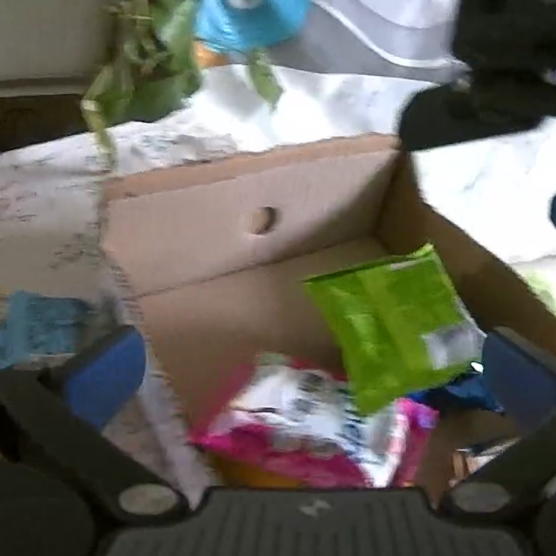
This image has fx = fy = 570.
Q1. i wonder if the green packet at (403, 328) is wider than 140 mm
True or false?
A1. False.

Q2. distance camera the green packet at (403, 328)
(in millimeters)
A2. 236

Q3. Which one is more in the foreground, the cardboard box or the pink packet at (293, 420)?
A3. pink packet

